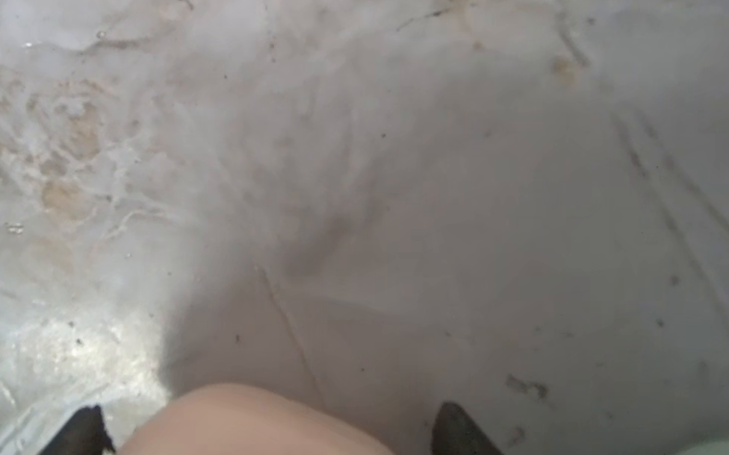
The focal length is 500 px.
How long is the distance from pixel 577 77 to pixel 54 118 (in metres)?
0.107

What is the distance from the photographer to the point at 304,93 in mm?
98

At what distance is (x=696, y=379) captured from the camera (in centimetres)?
10.6

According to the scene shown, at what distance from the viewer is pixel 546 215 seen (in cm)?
10.1

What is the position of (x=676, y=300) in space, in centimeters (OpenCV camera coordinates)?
(5.3, 1.1, 10.3)

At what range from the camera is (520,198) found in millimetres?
101

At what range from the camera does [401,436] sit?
0.360ft

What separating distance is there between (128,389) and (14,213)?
0.151ft

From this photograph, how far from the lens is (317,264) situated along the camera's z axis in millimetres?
104

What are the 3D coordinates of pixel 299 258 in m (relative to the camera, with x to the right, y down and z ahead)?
(-0.014, 0.006, 0.104)

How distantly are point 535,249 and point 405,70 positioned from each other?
3.9cm

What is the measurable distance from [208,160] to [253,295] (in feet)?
0.092

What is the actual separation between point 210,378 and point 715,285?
9.6 centimetres

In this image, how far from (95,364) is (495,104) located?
3.92 inches

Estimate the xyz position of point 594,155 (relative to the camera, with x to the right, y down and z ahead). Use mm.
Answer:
(40, -13, 99)

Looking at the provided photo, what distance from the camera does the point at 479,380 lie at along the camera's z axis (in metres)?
0.107

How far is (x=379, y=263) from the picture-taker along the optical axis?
104 millimetres

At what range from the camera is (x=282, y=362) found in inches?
4.24
